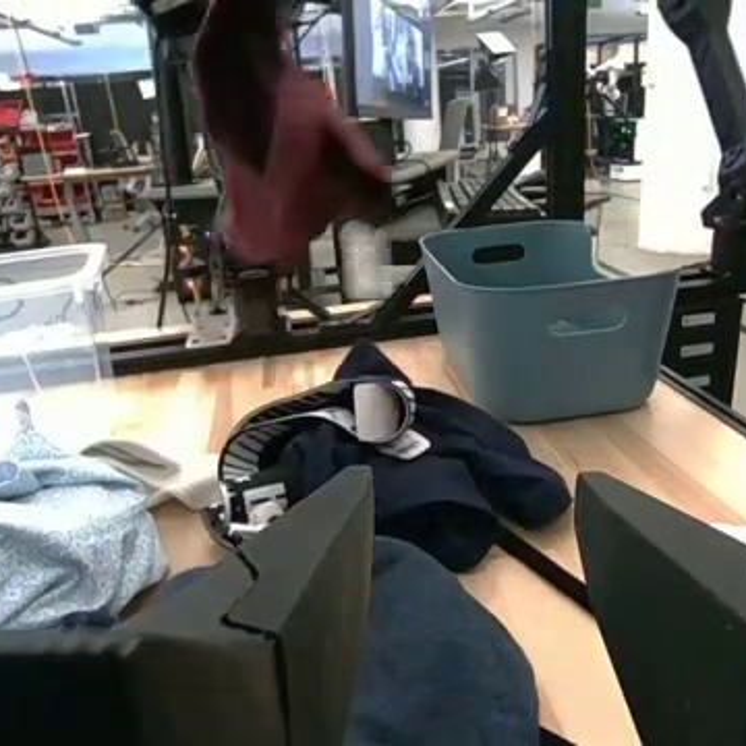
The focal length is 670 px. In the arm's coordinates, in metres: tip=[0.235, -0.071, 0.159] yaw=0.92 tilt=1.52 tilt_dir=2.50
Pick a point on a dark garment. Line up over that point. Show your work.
Dark garment: pixel (446, 686)
Where the gripper would land: below the image
Offset right in the image ≈ -0.010 m
Offset up in the image ≈ 0.143 m
Image right, in the arm's axes = (cos(yaw), sin(yaw)) = (cos(0.92), sin(0.92)) = (0.606, 0.796)
Image up, in the arm's axes = (-sin(yaw), cos(yaw)) = (-0.796, 0.606)
Move = offset right × image right + offset up × image up = -0.010 × (0.606, 0.796) + 0.143 × (-0.796, 0.606) = (-0.120, 0.079) m
New position = tip + move = (0.235, -0.071) + (-0.120, 0.079) = (0.115, 0.008) m
Distance to move = √((-0.120)² + 0.079²) = 0.144 m
Lined up to begin with (within 0.02 m)? 0.144 ≥ 0.02, so no
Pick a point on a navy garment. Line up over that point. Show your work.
Navy garment: pixel (446, 494)
Where the gripper would land: below the image
Offset right in the image ≈ -0.004 m
Offset up in the image ≈ 0.264 m
Image right, in the arm's axes = (cos(yaw), sin(yaw)) = (cos(0.92), sin(0.92)) = (0.606, 0.796)
Image up, in the arm's axes = (-sin(yaw), cos(yaw)) = (-0.796, 0.606)
Move = offset right × image right + offset up × image up = -0.004 × (0.606, 0.796) + 0.264 × (-0.796, 0.606) = (-0.213, 0.157) m
New position = tip + move = (0.235, -0.071) + (-0.213, 0.157) = (0.022, 0.086) m
Distance to move = √((-0.213)² + 0.157²) = 0.265 m
Lined up to begin with (within 0.02 m)? 0.265 ≥ 0.02, so no
